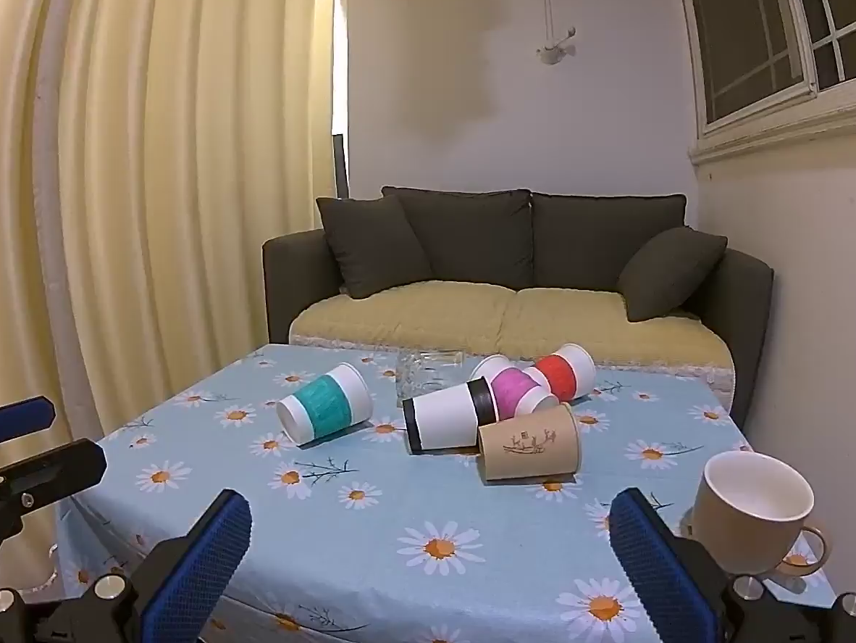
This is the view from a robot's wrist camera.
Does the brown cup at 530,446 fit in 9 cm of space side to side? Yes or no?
yes
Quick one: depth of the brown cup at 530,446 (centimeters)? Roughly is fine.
approx. 38 cm
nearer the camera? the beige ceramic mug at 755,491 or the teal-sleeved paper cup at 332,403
the beige ceramic mug
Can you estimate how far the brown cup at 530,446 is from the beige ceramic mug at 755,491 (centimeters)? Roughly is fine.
approx. 21 cm
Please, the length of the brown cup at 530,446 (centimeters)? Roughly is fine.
approx. 9 cm
